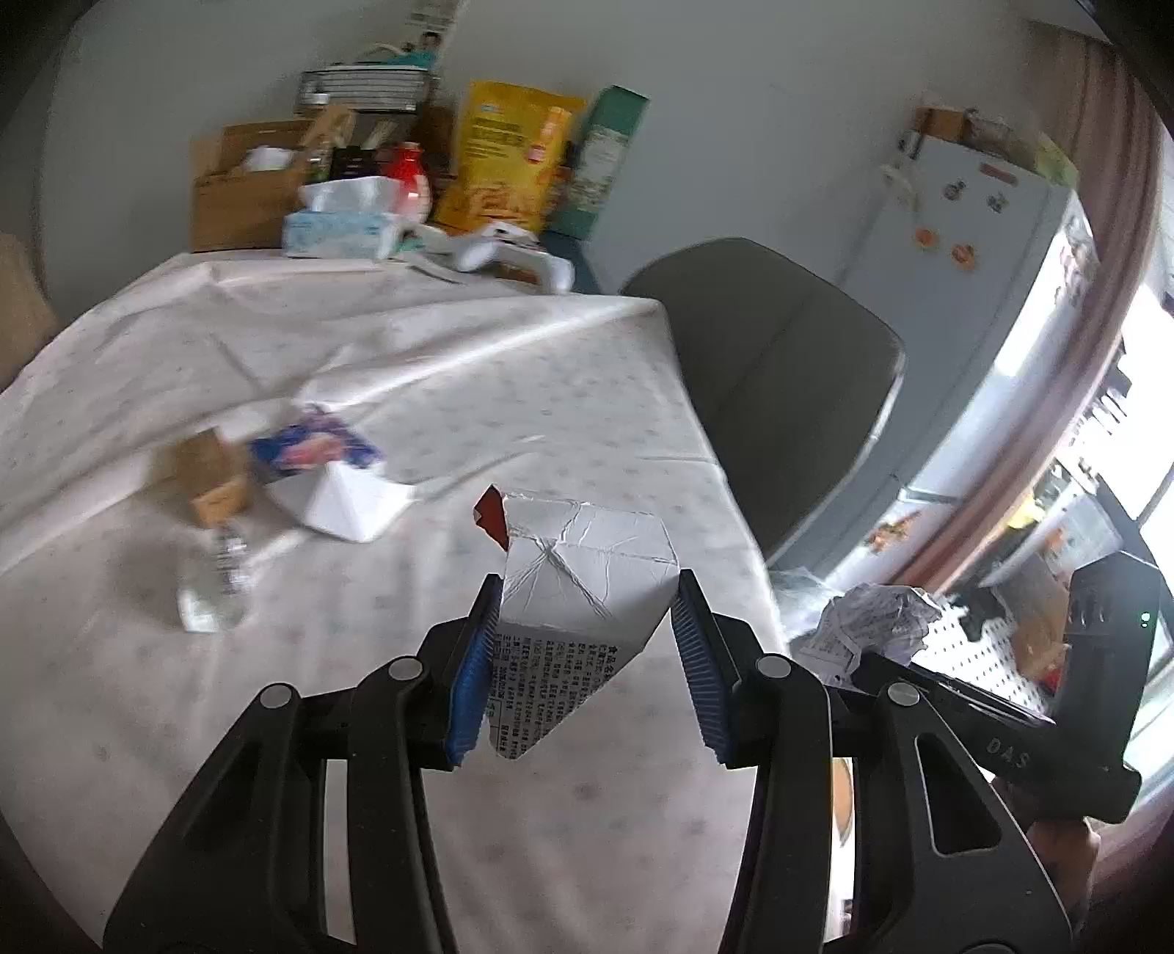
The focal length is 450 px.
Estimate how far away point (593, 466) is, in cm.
31.2
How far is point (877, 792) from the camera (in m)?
0.048
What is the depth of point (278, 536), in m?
0.188
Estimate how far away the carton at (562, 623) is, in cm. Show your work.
Actual size ≈ 4.1 cm
Opposite edges: (497, 625), (662, 620)
Size in pixels = √((662 − 497)² + (625 − 620)²) = 165 px
Depth = focal length × actual size ÷ size in pixels = 450 × 4.1 ÷ 165 = 11.2 cm
